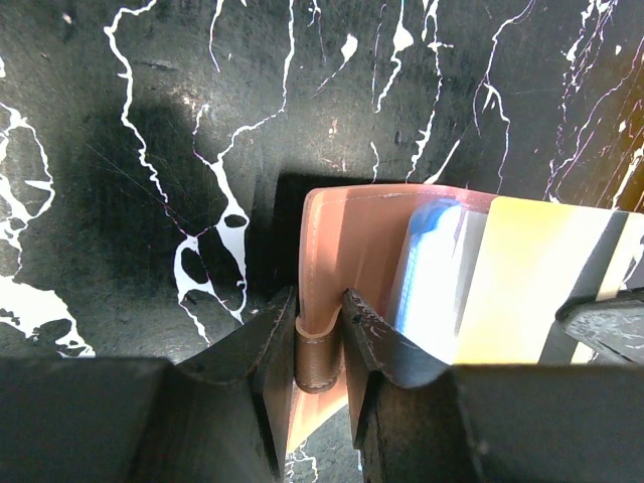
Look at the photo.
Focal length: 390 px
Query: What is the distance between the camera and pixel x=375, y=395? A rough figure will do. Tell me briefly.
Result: 73 mm, roughly.
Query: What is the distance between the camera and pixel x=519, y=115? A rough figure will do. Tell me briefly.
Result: 174 mm, roughly.
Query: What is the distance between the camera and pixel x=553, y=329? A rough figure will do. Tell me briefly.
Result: 161 mm, roughly.
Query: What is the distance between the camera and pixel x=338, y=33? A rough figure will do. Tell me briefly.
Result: 119 mm, roughly.
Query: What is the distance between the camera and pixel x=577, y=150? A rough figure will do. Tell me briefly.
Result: 207 mm, roughly.
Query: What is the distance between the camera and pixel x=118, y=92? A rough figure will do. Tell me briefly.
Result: 98 mm, roughly.
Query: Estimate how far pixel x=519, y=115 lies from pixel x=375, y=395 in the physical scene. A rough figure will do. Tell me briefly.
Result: Close to 154 mm.
